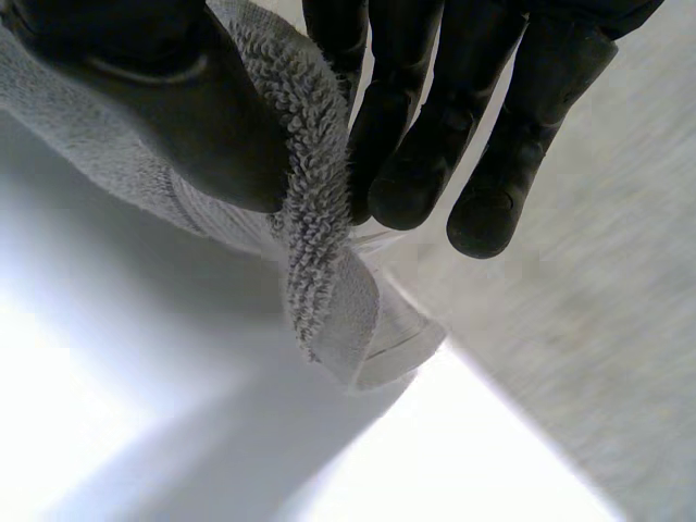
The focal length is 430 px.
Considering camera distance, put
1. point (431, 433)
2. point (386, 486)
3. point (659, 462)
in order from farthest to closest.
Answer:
point (659, 462) → point (431, 433) → point (386, 486)

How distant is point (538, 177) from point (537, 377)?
26.0 centimetres

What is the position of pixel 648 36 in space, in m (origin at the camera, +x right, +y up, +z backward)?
(0.327, 0.238, -0.456)

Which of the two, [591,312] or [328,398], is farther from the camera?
[591,312]

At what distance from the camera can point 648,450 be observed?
0.52 metres

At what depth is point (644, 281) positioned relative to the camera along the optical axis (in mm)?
491

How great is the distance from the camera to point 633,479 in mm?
527

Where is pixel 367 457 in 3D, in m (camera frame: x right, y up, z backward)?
(0.019, -0.163, -0.347)

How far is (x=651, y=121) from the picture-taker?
1.528 ft

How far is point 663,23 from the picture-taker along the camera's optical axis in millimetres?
448

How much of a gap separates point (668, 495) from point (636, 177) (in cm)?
38.3

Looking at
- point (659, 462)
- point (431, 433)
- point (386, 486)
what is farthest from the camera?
point (659, 462)

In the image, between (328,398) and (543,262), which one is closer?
(328,398)

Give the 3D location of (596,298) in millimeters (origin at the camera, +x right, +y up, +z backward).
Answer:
(306, -50, -517)

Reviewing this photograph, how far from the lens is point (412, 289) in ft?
2.05

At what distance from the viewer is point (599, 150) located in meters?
0.49

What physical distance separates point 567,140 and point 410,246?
237 millimetres

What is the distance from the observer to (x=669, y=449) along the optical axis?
0.51 meters

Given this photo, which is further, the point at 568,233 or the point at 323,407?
the point at 568,233

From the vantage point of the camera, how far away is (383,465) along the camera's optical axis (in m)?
0.35

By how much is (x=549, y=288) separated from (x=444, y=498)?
301 mm

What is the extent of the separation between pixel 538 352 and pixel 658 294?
0.498ft
